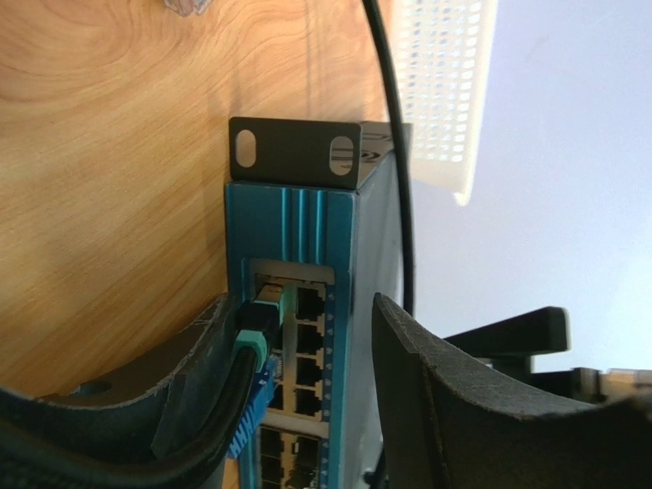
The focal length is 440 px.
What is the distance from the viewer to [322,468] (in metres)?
0.170

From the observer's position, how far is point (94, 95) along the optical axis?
82 millimetres

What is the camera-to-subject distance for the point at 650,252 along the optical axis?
0.692 m

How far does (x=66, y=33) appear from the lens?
0.244 feet

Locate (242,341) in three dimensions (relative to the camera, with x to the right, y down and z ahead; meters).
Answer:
(-0.023, 0.027, 0.123)

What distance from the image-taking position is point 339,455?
0.546 feet

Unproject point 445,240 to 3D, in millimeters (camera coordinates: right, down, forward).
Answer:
(209, -6, 785)

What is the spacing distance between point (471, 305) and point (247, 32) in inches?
29.07

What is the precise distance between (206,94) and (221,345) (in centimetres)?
7.0

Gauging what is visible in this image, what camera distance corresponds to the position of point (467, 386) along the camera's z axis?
0.249ft

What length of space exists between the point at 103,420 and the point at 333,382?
11.5 cm

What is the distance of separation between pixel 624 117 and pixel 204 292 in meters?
0.728

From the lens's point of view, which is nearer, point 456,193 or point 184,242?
point 184,242

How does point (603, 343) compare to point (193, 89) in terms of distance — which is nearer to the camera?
point (193, 89)

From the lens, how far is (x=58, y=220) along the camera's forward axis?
7.7 centimetres

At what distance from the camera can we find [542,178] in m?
0.710

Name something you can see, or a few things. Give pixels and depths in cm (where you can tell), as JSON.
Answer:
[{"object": "mounting ear", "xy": [299, 151], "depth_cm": 13.4}, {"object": "teal plug", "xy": [257, 324], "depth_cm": 12.9}, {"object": "blue cable", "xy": [250, 403]}]

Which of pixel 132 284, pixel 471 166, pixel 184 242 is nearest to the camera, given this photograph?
pixel 132 284
